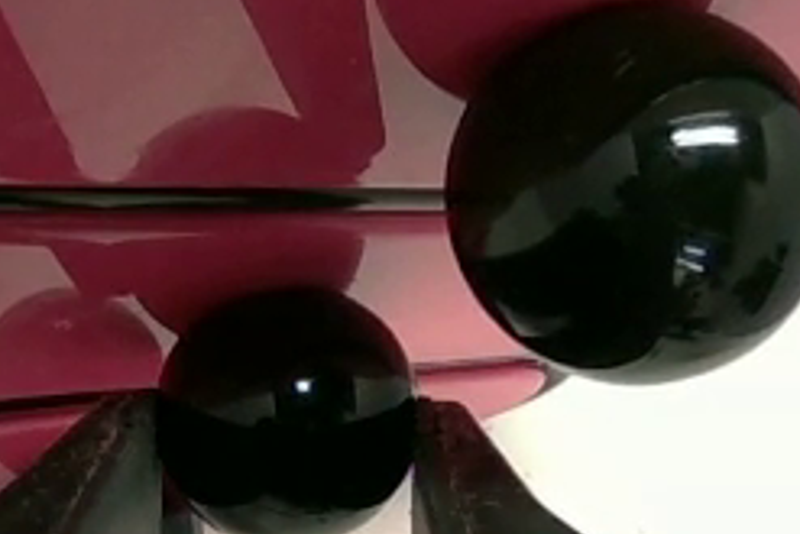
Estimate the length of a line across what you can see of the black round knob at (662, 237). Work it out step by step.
True span ≈ 2.9 cm
Opposite edges: (556, 26), (723, 359)
Span in the image = √((723 - 556)² + (359 - 26)²) = 373 px
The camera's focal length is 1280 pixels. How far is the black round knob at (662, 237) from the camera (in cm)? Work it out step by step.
Depth = focal length · true span / span in the image = 1280 · 2.9 / 373 = 10.0 cm
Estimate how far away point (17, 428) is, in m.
0.16
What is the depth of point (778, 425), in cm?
34.2
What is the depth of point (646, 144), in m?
0.09
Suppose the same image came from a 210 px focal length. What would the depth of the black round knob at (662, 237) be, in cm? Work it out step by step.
Depth = focal length · true span / span in the image = 210 · 2.9 / 373 = 1.6 cm
